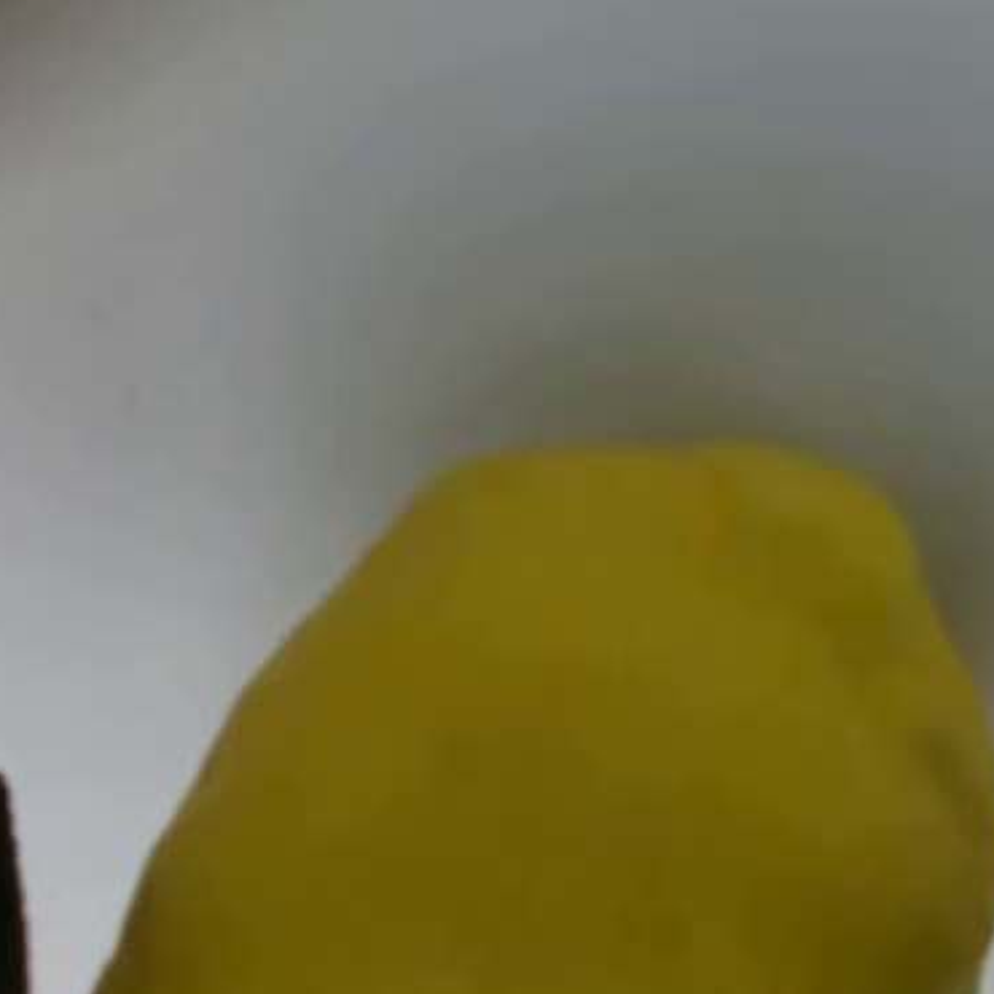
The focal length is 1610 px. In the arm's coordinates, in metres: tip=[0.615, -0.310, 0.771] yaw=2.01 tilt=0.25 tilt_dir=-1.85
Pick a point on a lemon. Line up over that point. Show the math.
Lemon: at (589, 777)
Going straight down, the gripper lands at: (648, 855)
Offset right in the image ≈ -0.001 m
Offset up in the image ≈ 0.015 m
Image right, in the arm's axes = (cos(yaw), sin(yaw)) = (cos(2.01), sin(2.01)) = (-0.425, 0.905)
Image up, in the arm's axes = (-sin(yaw), cos(yaw)) = (-0.905, -0.425)
Move = offset right × image right + offset up × image up = -0.001 × (-0.425, 0.905) + 0.015 × (-0.905, -0.425) = (-0.013, -0.007) m
Goal = tip + move = (0.615, -0.310) + (-0.013, -0.007) = (0.602, -0.317) m
Distance to move = √((-0.013)² + (-0.007)²) = 0.015 m
Lined up before the move (within 0.02 m)? 0.015 < 0.02, so yes
